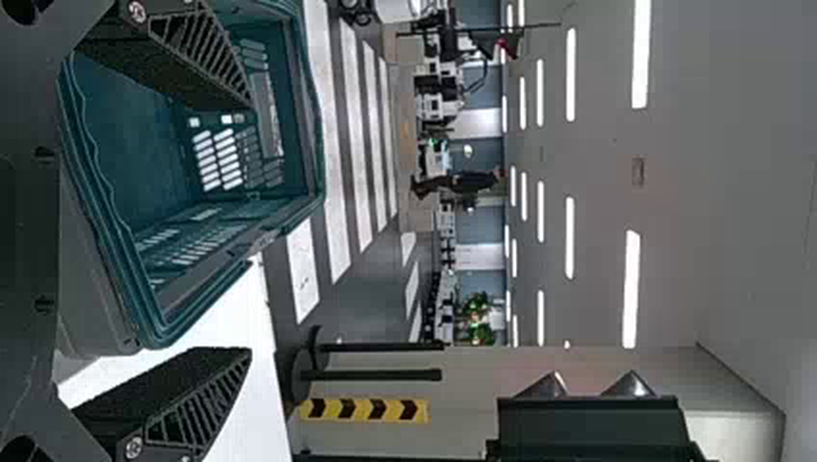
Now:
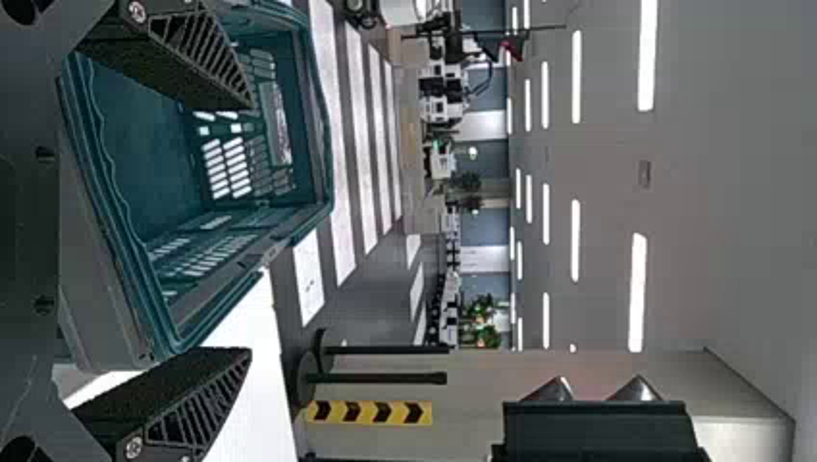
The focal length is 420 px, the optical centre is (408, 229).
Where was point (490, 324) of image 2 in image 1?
[485, 321]
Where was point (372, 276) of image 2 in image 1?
[367, 274]
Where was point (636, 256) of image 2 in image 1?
[630, 254]
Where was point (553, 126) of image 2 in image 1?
[548, 124]
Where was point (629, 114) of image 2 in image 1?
[622, 112]
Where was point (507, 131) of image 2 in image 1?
[502, 129]
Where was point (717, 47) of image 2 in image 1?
[710, 44]
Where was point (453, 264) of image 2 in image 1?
[448, 262]
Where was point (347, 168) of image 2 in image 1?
[342, 165]
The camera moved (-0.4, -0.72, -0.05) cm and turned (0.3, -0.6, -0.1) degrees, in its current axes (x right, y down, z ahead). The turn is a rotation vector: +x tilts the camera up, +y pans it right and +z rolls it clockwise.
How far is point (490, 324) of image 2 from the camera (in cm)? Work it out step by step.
In image 1: (485, 321)
Lens distortion: small
With the camera's turn undone = (485, 321) rotated by (-0.3, 0.6, 0.1) degrees = (489, 324)
Shift in x = 489 - 490 = -1 px, too small to triangulate
Depth by eye ≈ 1070.1 cm
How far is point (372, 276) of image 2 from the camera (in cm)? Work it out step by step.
In image 1: (367, 274)
Lens distortion: small
With the camera's turn undone = (367, 274) rotated by (-0.3, 0.6, 0.1) degrees = (371, 276)
Shift in x = 371 - 372 = -1 px, too small to triangulate
Depth by eye ≈ 452.6 cm
